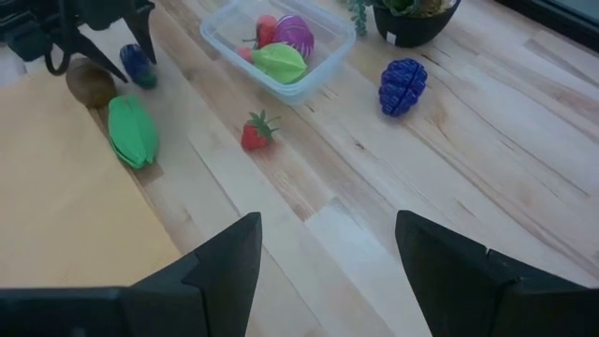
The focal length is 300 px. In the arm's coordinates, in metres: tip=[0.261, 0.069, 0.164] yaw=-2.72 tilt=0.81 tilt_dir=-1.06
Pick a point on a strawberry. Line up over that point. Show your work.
Strawberry: pixel (256, 137)
Spot straight below the gripper: (330, 278)
Offset right in the picture: about -0.074 m
Offset up in the picture: about 0.143 m
Picture right, in the arm's axes = (cos(yaw), sin(yaw)) = (cos(-2.72), sin(-2.72)) = (-0.912, -0.409)
Picture up, in the arm's axes = (-sin(yaw), cos(yaw)) = (0.409, -0.912)
Move = offset right * picture right + offset up * picture up = -0.074 * (-0.912, -0.409) + 0.143 * (0.409, -0.912) = (0.126, -0.100) m
Target = tip + move = (0.261, 0.069) + (0.126, -0.100) = (0.387, -0.031) m
Distance to move = sqrt(0.126^2 + (-0.100)^2) = 0.161 m
Lined up before the move (within 0.02 m)? 0.161 >= 0.02, so no
